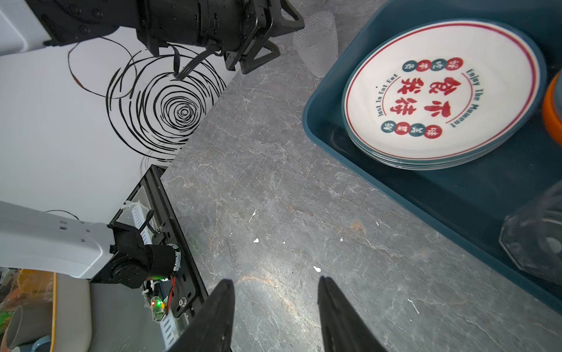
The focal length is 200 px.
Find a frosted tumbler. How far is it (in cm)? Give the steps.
Pixel: (315, 40)
Endpoints: (296, 48), (337, 41)
Size in the image = √((337 − 296)² + (48 − 41)²) = 42 px
True size ≈ 7.1 cm
Distance from the camera = focal length × true size ÷ size in the image = 200 × 7.1 ÷ 42 = 33.8 cm
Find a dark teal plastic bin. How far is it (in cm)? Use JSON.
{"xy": [463, 198], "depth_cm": 23.0}
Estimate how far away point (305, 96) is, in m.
0.402
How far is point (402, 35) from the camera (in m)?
0.289
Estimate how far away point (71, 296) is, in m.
0.502
